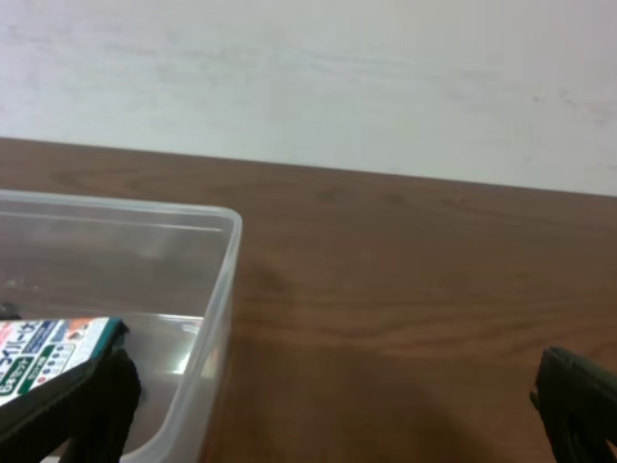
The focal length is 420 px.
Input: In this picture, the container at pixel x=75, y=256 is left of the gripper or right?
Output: Going by the photo, left.
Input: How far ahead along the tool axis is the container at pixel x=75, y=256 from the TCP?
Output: The container at pixel x=75, y=256: 197 millimetres.
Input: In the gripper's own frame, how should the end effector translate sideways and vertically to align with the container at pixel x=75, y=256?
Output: You'd move 192 millimetres left and 74 millimetres down.
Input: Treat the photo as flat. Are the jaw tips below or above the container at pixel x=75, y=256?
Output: The jaw tips appear below the container at pixel x=75, y=256 in the photo.
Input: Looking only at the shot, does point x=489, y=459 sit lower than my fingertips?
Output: Yes.
